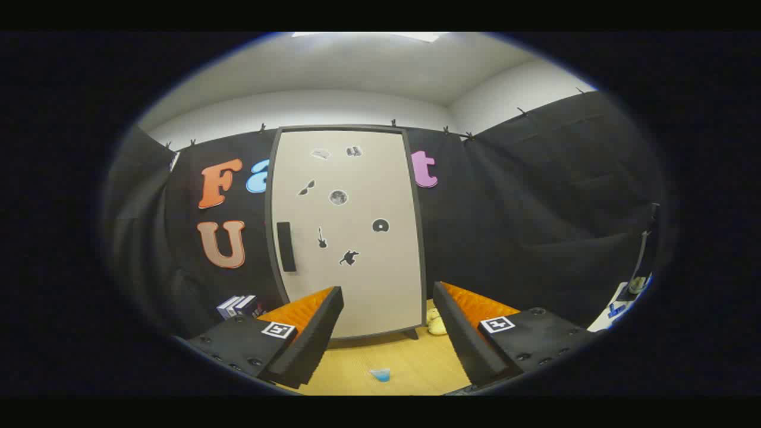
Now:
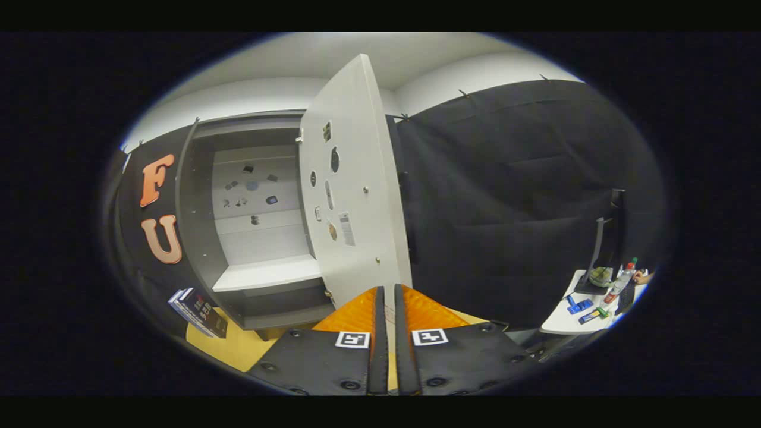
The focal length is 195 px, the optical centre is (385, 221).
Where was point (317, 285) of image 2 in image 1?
hidden
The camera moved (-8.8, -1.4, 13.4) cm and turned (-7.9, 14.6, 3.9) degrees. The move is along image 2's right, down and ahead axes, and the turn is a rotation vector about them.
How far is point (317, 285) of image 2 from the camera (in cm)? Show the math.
In image 1: hidden, so can't triangulate
Estimated depth ≈ 87.0 cm
